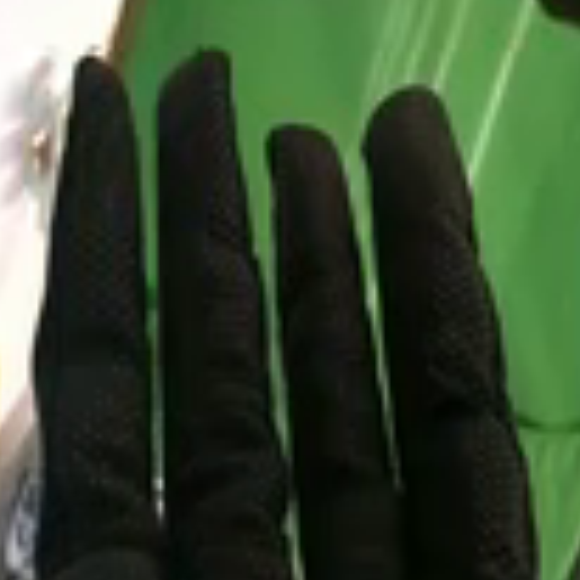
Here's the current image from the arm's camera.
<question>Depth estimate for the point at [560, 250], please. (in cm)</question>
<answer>121.9</answer>
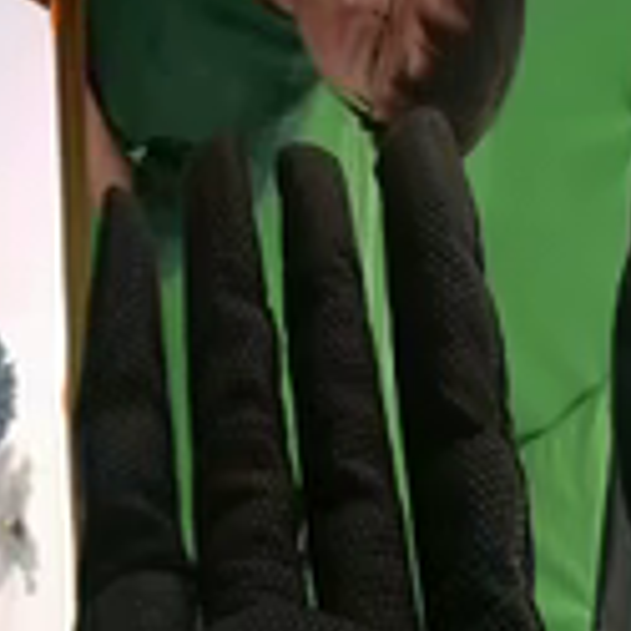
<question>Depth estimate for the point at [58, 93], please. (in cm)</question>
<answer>39.1</answer>
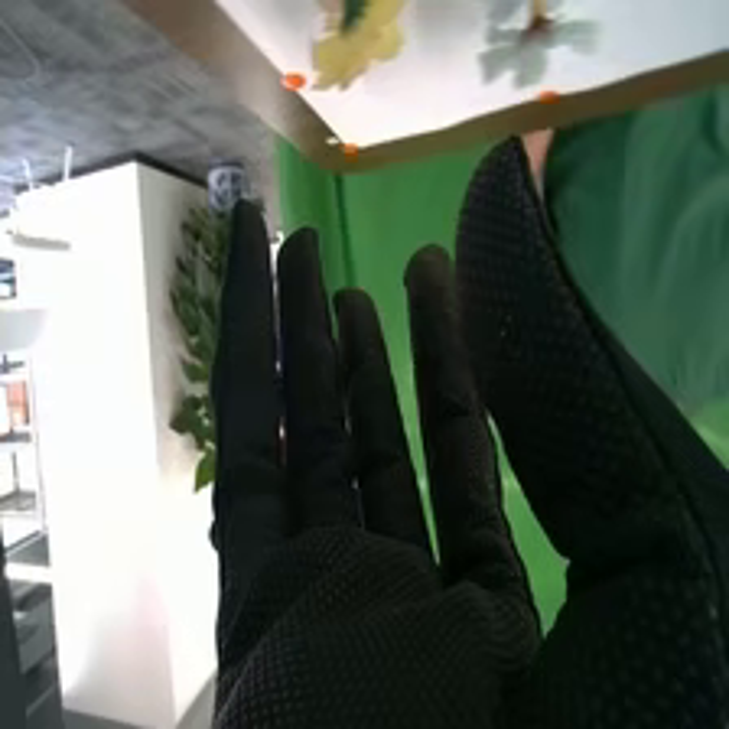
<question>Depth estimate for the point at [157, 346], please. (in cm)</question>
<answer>233.5</answer>
